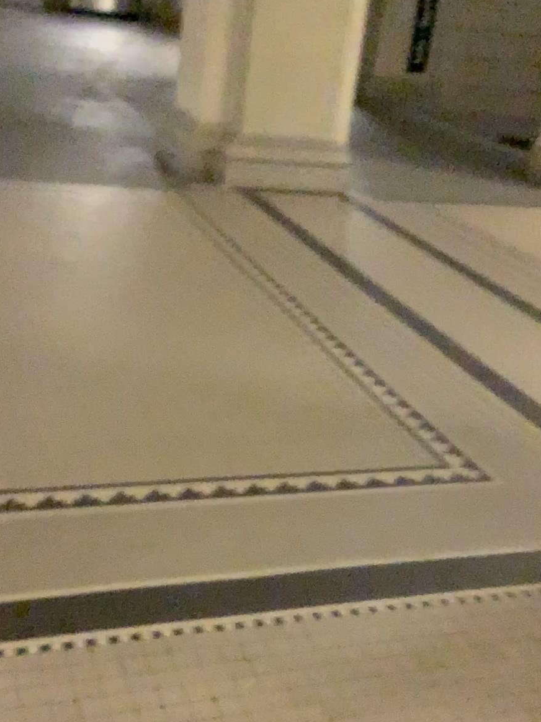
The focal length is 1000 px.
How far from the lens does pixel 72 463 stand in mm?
2346

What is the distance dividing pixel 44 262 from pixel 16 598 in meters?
2.18

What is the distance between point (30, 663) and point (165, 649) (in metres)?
0.23

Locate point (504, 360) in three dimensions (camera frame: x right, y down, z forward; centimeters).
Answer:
(81, 0, 345)

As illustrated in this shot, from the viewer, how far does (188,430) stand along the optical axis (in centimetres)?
260

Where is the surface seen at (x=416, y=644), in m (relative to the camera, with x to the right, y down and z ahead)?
(0.28, 0.53, 1.85)

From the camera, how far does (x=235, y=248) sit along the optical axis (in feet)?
14.3

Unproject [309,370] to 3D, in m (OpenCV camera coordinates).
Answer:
(0.12, 0.03, 3.12)

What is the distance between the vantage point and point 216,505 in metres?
2.25

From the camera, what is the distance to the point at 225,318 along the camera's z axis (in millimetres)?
3487

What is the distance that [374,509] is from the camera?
2309 mm

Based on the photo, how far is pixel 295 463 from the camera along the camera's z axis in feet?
8.16

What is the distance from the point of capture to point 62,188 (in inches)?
196

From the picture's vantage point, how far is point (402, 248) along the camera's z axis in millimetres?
4716
